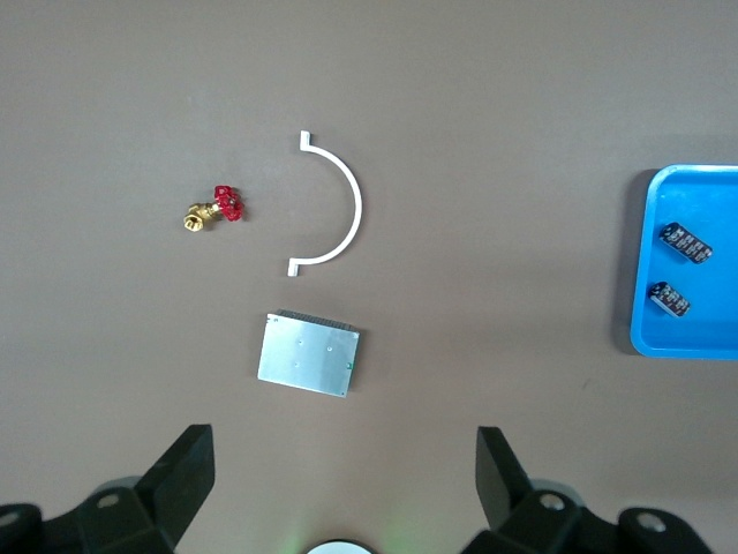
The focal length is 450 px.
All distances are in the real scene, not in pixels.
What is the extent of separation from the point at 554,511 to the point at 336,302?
56.0 centimetres

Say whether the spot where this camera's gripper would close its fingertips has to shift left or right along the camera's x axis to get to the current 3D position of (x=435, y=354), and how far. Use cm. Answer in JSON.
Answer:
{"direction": "right", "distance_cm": 10.3}

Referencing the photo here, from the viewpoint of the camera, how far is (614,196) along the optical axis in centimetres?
61.4

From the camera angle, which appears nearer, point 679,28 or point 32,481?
point 679,28

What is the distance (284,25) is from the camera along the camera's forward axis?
592 mm

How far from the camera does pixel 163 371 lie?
2.224 feet

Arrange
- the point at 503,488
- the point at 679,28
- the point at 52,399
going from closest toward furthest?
the point at 503,488
the point at 679,28
the point at 52,399

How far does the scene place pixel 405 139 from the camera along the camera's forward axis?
0.611m

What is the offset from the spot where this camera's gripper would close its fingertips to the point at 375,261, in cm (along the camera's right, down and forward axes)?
(1.4, -9.2, 47.6)

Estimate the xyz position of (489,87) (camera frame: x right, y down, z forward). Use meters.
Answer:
(0.157, -0.261, 0.596)

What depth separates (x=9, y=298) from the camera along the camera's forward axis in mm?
666

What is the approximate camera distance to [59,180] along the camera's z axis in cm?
63.5

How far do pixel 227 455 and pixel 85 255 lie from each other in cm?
36.9

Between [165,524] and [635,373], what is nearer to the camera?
[165,524]

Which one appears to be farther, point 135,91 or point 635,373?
point 635,373

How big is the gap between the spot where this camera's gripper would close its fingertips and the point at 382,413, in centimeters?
53.2

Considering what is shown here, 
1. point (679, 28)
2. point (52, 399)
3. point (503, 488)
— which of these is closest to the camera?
point (503, 488)

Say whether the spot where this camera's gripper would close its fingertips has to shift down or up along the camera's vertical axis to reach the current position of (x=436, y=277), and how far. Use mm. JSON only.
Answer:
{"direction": "up", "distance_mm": 69}

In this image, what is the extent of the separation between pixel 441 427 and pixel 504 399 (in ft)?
0.341

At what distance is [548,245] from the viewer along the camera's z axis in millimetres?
628

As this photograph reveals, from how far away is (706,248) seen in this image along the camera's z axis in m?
0.588

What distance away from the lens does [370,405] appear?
676mm

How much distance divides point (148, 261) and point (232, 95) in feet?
0.876

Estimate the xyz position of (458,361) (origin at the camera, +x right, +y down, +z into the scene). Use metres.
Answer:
(0.126, 0.118, 0.660)

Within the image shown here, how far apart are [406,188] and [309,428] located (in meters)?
0.388

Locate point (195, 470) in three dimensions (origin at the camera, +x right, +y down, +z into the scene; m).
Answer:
(-0.055, 0.058, 0.137)

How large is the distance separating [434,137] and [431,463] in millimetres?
483
